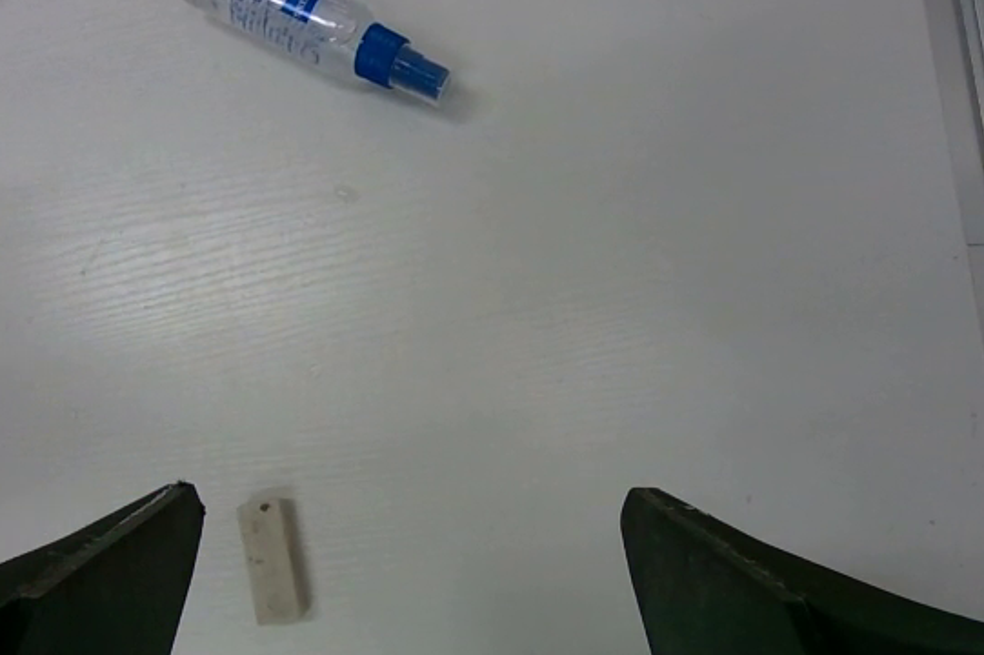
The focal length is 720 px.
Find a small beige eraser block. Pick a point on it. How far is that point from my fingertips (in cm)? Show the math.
Where the fingertips would meet: at (406, 501), depth ~ 14.9 cm
Small beige eraser block: at (270, 532), depth ~ 31.2 cm
Forward = object depth - fingertip depth = 31.2 - 14.9 = 16.3 cm
Right of the fingertips ~ -6.0 cm
Down from the fingertips ~ 3.6 cm
Straight-line distance = sqrt(forward**2 + right**2 + down**2) = sqrt(16.3**2 + (-6.0)**2 + 3.6**2) = 17.7 cm
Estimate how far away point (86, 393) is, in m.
0.335
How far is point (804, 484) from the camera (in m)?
0.294
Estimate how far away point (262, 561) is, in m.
0.313
